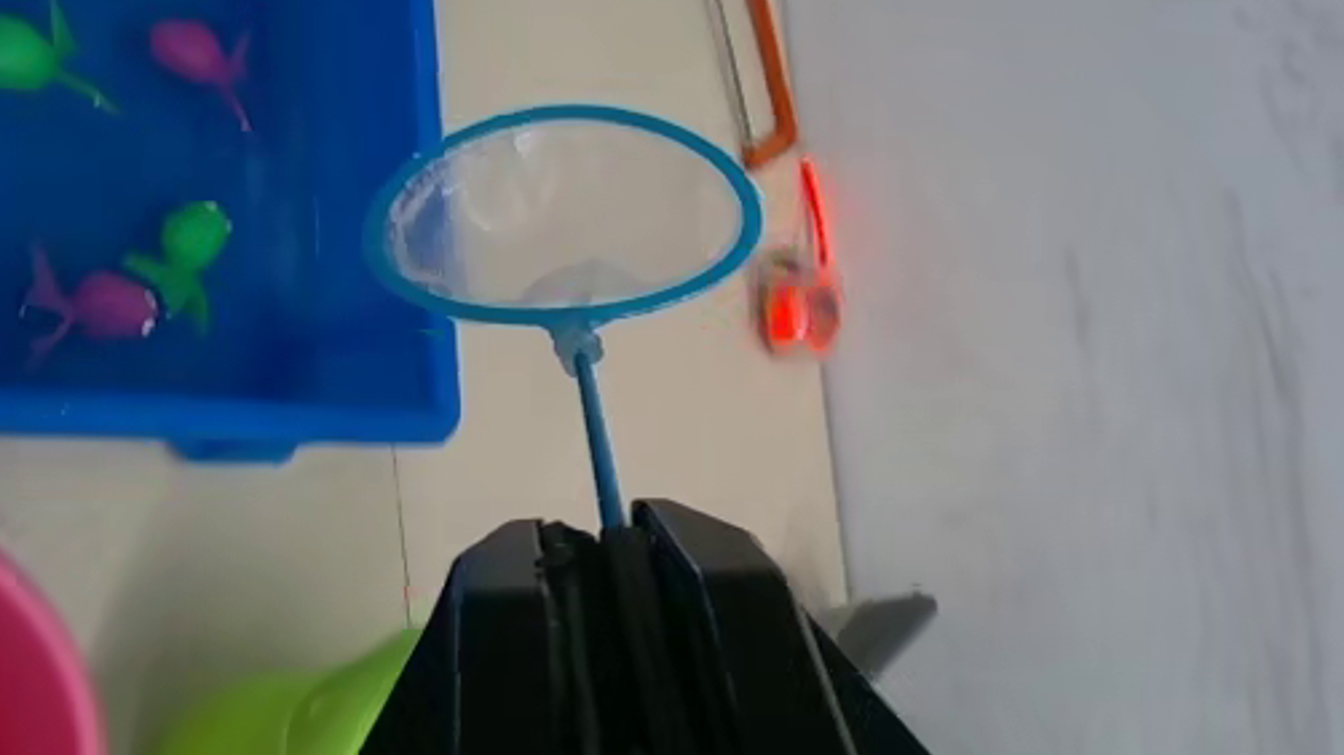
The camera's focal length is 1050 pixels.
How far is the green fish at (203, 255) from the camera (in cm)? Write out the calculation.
Real size ≈ 2.9 cm
Endpoints: (161, 298), (231, 228)
Apparent size = √((231 − 161)² + (298 − 228)²) = 99 px
Depth = focal length × real size / apparent size = 1050 × 2.9 / 99 = 30.8 cm
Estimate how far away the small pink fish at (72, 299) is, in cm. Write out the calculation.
Real size ≈ 3.2 cm
Endpoints: (25, 306), (147, 289)
Apparent size = √((147 − 25)² + (306 − 289)²) = 123 px
Depth = focal length × real size / apparent size = 1050 × 3.2 / 123 = 27.3 cm
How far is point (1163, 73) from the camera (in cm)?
56.0
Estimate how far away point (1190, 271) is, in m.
0.56
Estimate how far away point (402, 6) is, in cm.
28.9
